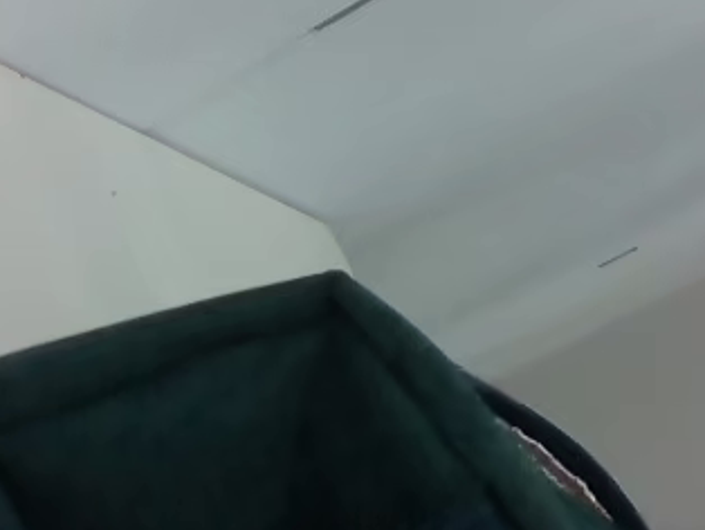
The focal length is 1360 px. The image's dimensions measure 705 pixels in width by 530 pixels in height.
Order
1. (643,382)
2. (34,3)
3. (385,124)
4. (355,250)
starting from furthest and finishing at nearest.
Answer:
(643,382), (355,250), (385,124), (34,3)

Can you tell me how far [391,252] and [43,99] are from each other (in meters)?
0.44

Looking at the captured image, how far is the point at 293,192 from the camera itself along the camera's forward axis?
2.684ft

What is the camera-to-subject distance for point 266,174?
781 mm

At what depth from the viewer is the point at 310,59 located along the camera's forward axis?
0.67m

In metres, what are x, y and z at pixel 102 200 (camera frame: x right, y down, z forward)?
(-0.112, -0.029, 0.610)

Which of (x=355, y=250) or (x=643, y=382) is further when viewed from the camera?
(x=643, y=382)

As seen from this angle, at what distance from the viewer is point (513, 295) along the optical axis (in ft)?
4.12

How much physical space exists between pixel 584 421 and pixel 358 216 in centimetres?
77.8

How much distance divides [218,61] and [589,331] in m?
1.01

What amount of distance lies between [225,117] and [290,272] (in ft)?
0.43

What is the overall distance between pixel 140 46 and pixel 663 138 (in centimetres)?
50.7

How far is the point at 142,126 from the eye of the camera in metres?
0.67

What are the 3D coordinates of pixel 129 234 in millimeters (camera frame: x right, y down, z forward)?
(-102, -14, 623)

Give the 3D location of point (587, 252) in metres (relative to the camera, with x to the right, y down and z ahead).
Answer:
(0.206, -0.011, 1.214)

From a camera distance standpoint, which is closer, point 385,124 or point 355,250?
point 385,124

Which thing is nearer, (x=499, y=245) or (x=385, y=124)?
(x=385, y=124)

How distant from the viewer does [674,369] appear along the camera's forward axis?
1576 millimetres

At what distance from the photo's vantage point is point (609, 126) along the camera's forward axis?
92.6 centimetres

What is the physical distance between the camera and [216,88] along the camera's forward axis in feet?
2.17

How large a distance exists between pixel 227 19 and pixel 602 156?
440 mm

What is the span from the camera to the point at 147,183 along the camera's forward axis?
66.4 centimetres

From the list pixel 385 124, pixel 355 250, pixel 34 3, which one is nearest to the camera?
pixel 34 3
